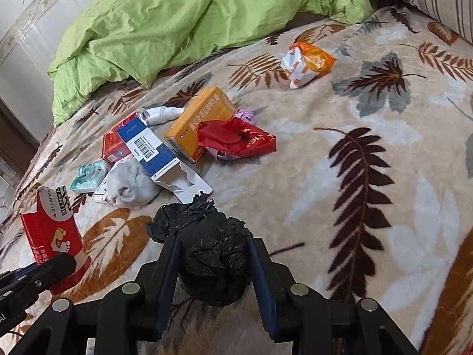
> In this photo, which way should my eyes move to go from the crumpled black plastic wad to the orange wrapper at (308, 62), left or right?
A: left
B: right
B
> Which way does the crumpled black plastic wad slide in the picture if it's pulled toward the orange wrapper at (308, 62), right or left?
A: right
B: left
A
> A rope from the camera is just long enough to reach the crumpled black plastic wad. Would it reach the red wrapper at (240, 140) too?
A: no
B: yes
A
